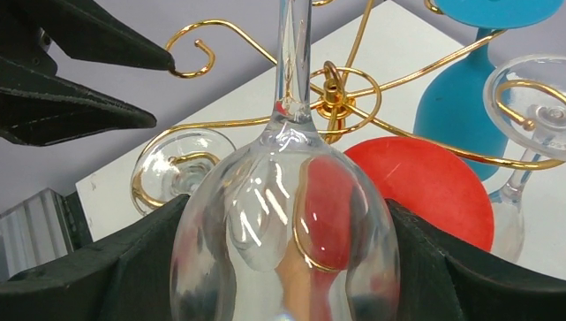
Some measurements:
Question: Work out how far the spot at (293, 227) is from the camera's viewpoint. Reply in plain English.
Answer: The spot at (293, 227) has a depth from the camera of 9.4 cm.

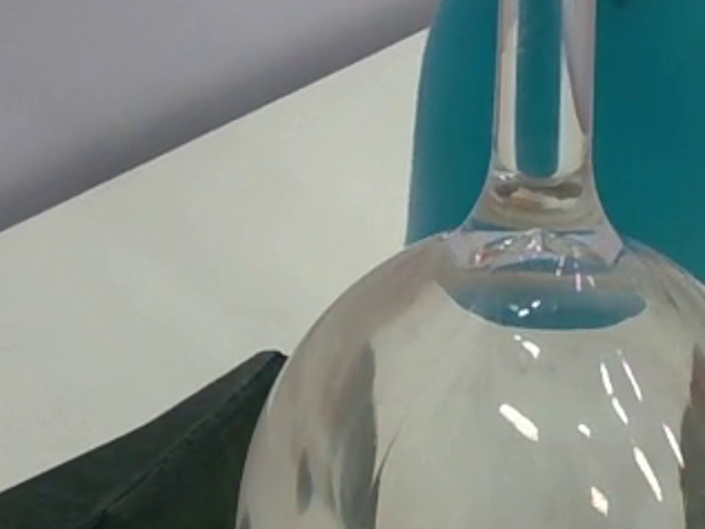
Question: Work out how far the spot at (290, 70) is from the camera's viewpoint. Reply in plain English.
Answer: The spot at (290, 70) has a depth from the camera of 60.1 cm.

